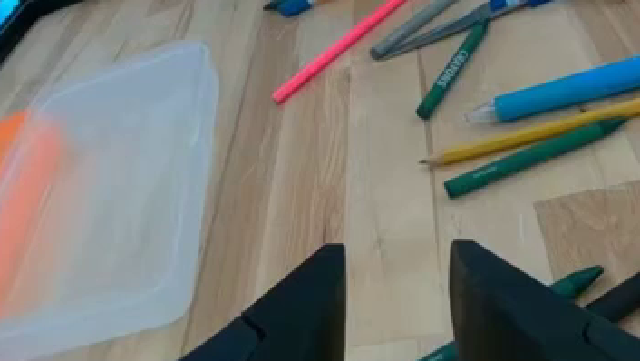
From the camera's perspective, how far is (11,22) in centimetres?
67.8

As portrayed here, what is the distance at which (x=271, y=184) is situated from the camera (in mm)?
329

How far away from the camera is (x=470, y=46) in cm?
33.9

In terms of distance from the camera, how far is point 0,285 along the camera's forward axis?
0.337m

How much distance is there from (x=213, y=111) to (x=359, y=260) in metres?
0.173

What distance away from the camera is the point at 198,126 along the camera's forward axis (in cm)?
33.9

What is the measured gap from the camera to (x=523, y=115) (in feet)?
0.935

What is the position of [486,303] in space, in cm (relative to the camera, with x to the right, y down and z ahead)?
(2.4, 1.8, 8.3)

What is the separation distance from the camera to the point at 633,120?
262 mm

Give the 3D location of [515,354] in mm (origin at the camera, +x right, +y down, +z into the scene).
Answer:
(25, 22, 74)

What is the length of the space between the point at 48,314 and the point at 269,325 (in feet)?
0.803

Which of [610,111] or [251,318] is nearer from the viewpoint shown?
[251,318]

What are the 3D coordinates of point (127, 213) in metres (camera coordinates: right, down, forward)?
(-0.114, 0.019, 0.356)

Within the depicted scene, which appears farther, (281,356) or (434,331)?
(434,331)

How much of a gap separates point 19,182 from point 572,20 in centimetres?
35.2

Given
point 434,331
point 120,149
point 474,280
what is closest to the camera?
point 474,280

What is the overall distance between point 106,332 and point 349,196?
136mm

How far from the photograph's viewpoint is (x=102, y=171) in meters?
0.402

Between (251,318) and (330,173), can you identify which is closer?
(251,318)

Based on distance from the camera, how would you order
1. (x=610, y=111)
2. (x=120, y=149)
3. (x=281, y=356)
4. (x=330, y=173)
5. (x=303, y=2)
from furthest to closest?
1. (x=303, y=2)
2. (x=120, y=149)
3. (x=330, y=173)
4. (x=610, y=111)
5. (x=281, y=356)

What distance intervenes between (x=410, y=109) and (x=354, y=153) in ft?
0.136

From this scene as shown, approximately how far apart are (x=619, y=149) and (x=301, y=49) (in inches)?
9.27

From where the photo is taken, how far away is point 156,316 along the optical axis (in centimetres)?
28.3
